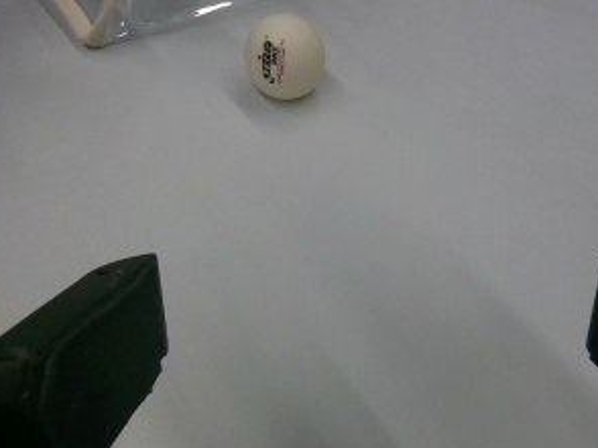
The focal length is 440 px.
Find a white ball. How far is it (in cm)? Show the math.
Pixel: (283, 49)
Edges: (247, 57), (324, 57)
Size in pixels = 324 - 247 = 77 px
Real size ≈ 3.7 cm
Distance from the camera = focal length × real size / size in pixels = 440 × 3.7 / 77 = 21.1 cm
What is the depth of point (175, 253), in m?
0.176
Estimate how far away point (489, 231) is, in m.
0.196
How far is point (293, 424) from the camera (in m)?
0.145
